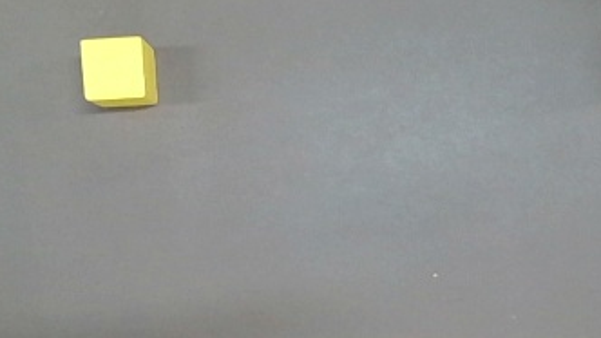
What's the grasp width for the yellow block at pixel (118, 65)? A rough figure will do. 0.06m
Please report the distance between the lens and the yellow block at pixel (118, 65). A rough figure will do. 0.56m
